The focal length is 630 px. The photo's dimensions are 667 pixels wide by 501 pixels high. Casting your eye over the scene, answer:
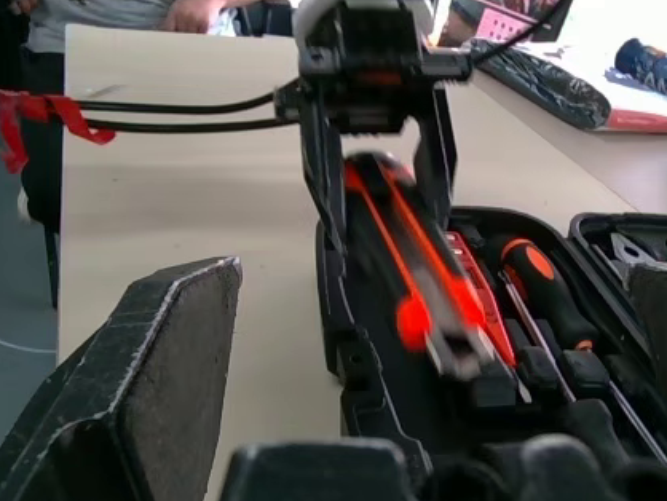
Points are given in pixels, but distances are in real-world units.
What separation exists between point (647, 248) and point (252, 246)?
0.227 meters

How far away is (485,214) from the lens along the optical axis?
35.3 cm

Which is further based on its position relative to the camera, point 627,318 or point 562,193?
point 562,193

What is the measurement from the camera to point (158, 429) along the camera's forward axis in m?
0.068

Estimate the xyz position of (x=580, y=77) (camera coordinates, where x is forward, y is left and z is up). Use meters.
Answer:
(0.596, -0.240, 0.169)

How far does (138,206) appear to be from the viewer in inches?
14.60

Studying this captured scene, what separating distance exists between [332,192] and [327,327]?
5.6 cm

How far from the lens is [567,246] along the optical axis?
0.332 metres

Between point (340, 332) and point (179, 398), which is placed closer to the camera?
point (179, 398)

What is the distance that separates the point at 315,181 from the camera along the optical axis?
26.1 cm

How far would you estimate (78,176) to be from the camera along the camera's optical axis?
15.40 inches

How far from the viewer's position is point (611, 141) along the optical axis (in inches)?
22.50

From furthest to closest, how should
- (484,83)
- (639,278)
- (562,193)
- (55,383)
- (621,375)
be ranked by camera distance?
(484,83), (562,193), (621,375), (639,278), (55,383)

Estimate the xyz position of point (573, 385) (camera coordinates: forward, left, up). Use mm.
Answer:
(253, -100, -56)

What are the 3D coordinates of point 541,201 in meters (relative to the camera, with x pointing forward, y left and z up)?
(0.445, -0.150, 0.035)

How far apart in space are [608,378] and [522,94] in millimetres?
472

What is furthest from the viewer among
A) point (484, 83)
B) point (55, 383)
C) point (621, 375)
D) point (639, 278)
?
point (484, 83)

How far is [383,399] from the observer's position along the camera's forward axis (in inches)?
9.21

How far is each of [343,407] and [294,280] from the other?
10.7 cm

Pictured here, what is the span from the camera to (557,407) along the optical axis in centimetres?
24.6

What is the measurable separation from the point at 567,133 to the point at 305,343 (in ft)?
1.336

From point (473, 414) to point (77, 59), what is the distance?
49.3cm
